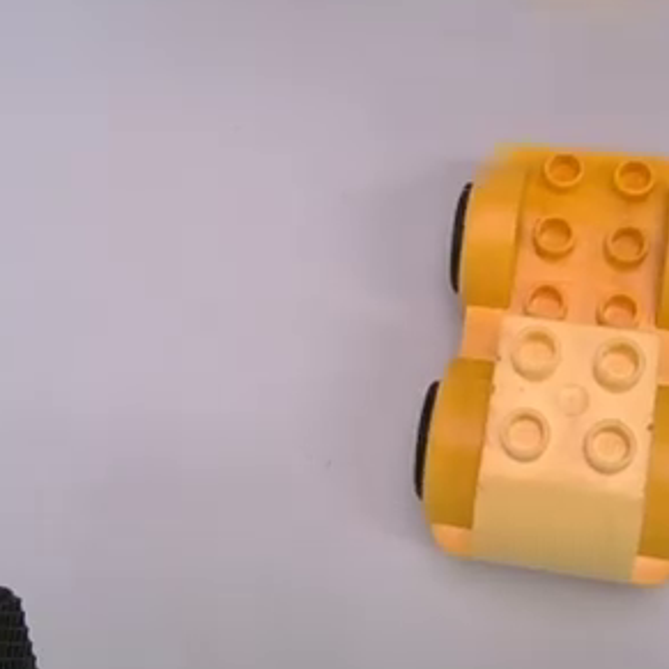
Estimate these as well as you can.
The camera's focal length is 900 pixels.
need width of the pale yellow block at pixel <568, 426> about 0.031 m
How long is it, the pale yellow block at pixel <568, 426>? about 0.047 m
